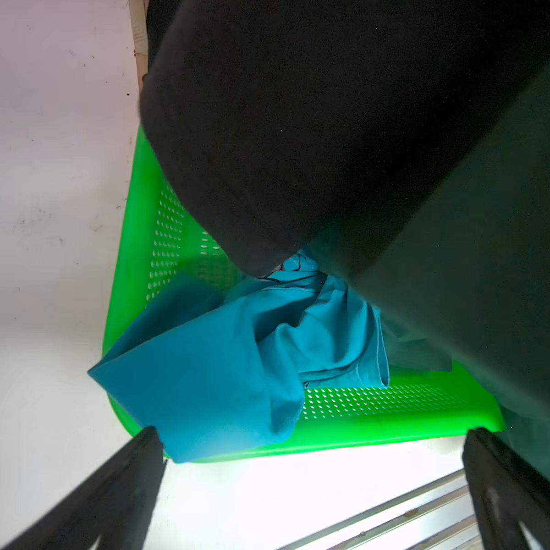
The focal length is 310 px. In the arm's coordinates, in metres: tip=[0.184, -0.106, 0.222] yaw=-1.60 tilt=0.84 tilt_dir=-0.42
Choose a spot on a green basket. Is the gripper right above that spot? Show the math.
Green basket: at (428, 405)
Going straight down, the gripper lands at: (244, 409)
Gap right in the picture ≈ 0.164 m
Gap up in the picture ≈ -0.008 m
Picture right, in the arm's axes = (cos(yaw), sin(yaw)) = (cos(-1.60), sin(-1.60)) = (-0.029, -1.000)
Picture up, in the arm's axes = (-sin(yaw), cos(yaw)) = (1.000, -0.029)
Move = gap right * picture right + gap up * picture up = 0.164 * (-0.029, -1.000) + (-0.008) * (1.000, -0.029) = (-0.013, -0.164) m
Goal = tip + move = (0.184, -0.106) + (-0.013, -0.164) = (0.171, -0.270) m
Distance to move = sqrt((-0.013)^2 + (-0.164)^2) = 0.165 m
Lined up (within 0.02 m)? 0.165 >= 0.02, so no
